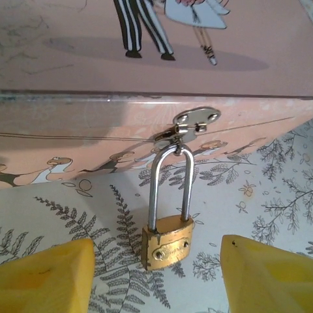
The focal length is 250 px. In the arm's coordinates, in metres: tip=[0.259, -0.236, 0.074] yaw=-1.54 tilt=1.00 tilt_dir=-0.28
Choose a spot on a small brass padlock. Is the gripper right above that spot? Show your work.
Small brass padlock: pixel (168, 243)
Going straight down, the gripper lands at: (112, 262)
Gap right in the image ≈ 0.024 m
Gap up in the image ≈ 0.009 m
Image right, in the arm's axes = (cos(yaw), sin(yaw)) = (cos(-1.54), sin(-1.54)) = (0.031, -1.000)
Image up, in the arm's axes = (-sin(yaw), cos(yaw)) = (1.000, 0.031)
Move = gap right × image right + gap up × image up = 0.024 × (0.031, -1.000) + 0.009 × (1.000, 0.031) = (0.010, -0.024) m
Target = tip + move = (0.259, -0.236) + (0.010, -0.024) = (0.269, -0.260) m
Distance to move = √(0.010² + (-0.024)²) = 0.026 m
Lined up (within 0.02 m)? 0.026 ≥ 0.02, so no
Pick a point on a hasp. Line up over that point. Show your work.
Hasp: pixel (195, 120)
Going straight down, the gripper lands at: (112, 262)
Gap right in the image ≈ 0.012 m
Gap up in the image ≈ 0.051 m
Image right, in the arm's axes = (cos(yaw), sin(yaw)) = (cos(-1.54), sin(-1.54)) = (0.031, -1.000)
Image up, in the arm's axes = (-sin(yaw), cos(yaw)) = (1.000, 0.031)
Move = gap right × image right + gap up × image up = 0.012 × (0.031, -1.000) + 0.051 × (1.000, 0.031) = (0.051, -0.010) m
Target = tip + move = (0.259, -0.236) + (0.051, -0.010) = (0.310, -0.246) m
Distance to move = √(0.051² + (-0.010)²) = 0.052 m
Lined up to begin with (within 0.02 m)? 0.052 ≥ 0.02, so no
